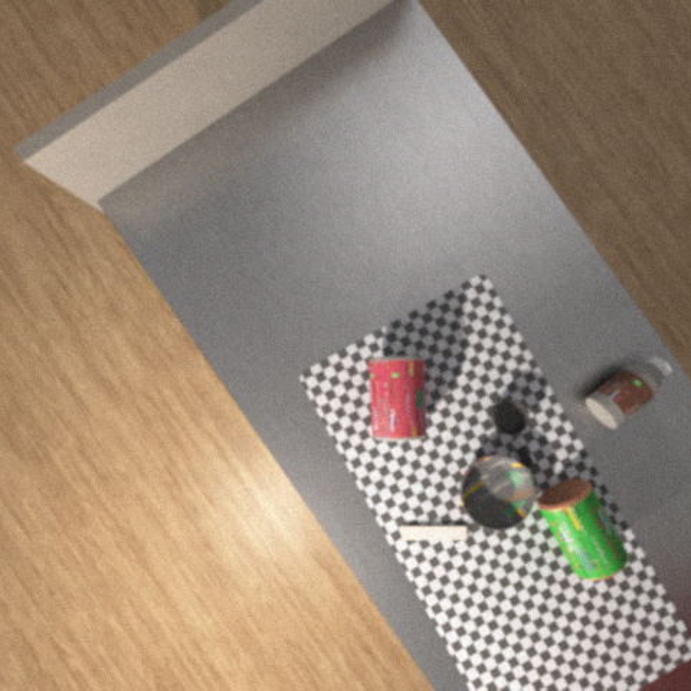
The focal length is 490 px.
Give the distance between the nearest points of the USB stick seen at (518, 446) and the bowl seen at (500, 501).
approximately 1.1 centimeters
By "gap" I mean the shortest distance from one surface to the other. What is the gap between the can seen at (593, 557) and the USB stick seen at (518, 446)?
approximately 4.0 centimeters
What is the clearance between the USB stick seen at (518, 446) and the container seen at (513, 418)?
approximately 1.2 centimeters
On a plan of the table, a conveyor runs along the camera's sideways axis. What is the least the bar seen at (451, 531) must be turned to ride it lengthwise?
approximately 0°
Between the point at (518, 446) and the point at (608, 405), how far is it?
approximately 13.0 centimeters
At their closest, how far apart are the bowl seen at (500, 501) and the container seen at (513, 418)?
approximately 2.9 centimeters
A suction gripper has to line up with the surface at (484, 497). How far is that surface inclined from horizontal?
approximately 0°
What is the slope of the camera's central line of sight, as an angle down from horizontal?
approximately 88°
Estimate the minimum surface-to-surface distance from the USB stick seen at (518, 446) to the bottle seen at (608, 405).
approximately 10.8 centimeters
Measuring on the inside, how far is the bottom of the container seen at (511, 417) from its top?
approximately 2.0 centimeters
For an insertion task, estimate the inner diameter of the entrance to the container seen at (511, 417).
approximately 4.8 centimeters
